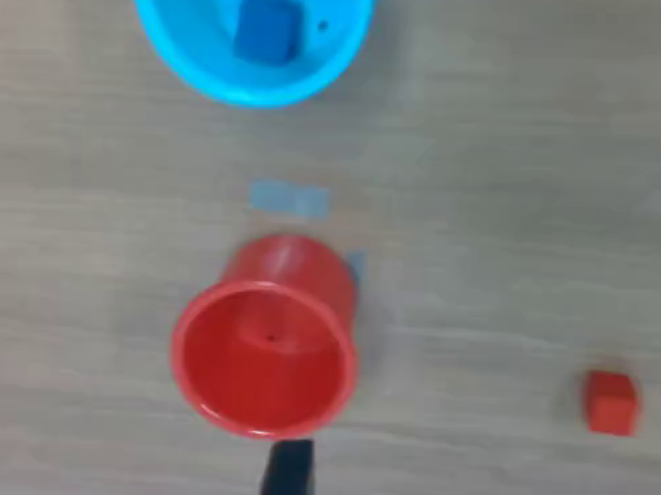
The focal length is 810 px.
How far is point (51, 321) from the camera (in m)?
0.50
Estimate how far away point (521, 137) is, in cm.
42.6
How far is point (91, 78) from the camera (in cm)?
43.2
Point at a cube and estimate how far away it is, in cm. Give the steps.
Location: (269, 19)
Edge pixels: (238, 24), (299, 33)
Size in the image = √((299 - 238)² + (33 - 24)²) = 62 px
Real size ≈ 2.9 cm
Depth = focal length × real size / size in the image = 810 × 2.9 / 62 = 37.9 cm
